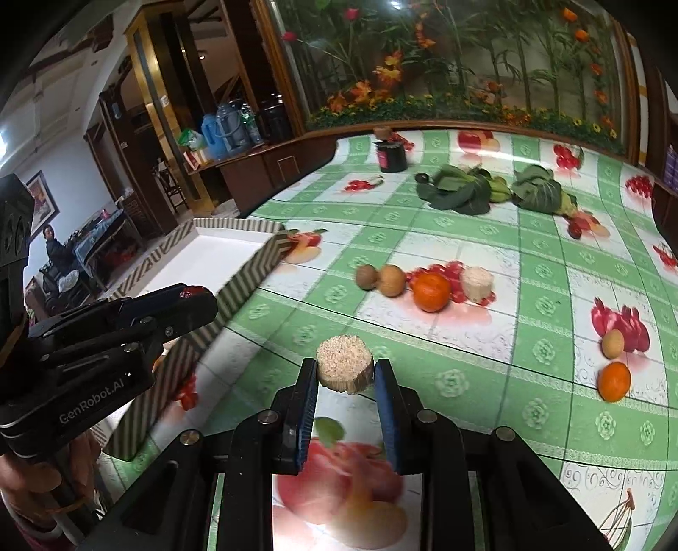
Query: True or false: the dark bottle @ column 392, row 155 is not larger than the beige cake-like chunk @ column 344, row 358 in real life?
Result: false
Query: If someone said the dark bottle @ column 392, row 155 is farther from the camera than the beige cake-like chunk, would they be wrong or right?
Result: right
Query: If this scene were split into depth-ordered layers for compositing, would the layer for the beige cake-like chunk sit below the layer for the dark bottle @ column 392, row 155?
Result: no
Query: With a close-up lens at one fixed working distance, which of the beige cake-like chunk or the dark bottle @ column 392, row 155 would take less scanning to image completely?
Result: the beige cake-like chunk
